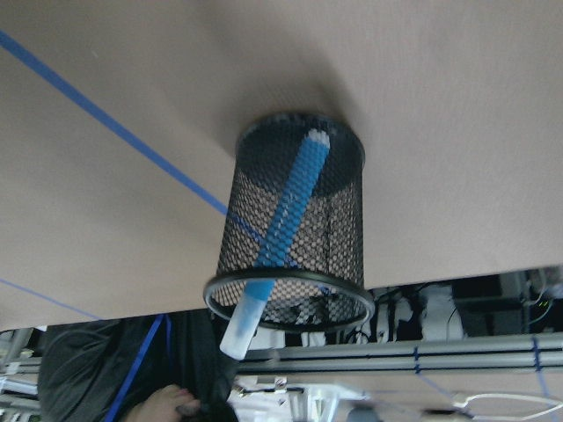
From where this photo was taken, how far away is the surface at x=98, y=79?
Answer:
8.8 in
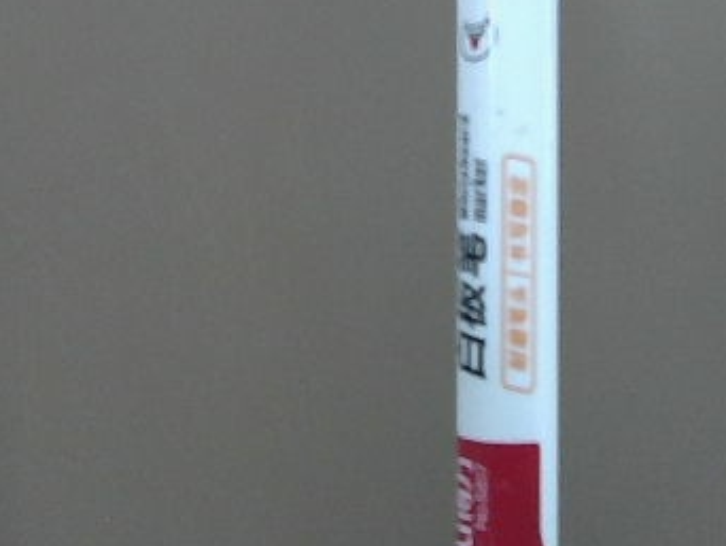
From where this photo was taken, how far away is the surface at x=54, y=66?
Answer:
14.6 in
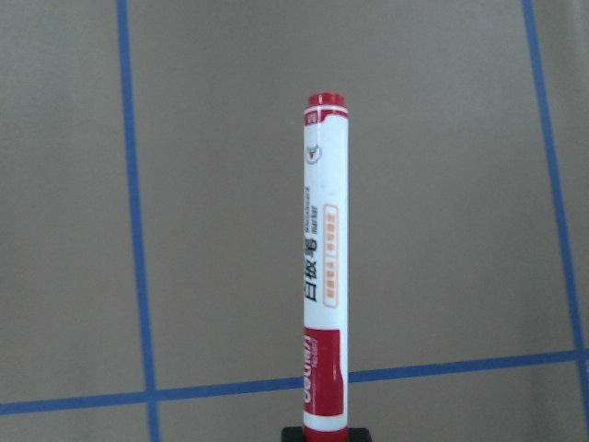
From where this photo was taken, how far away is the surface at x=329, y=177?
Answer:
5.2 in
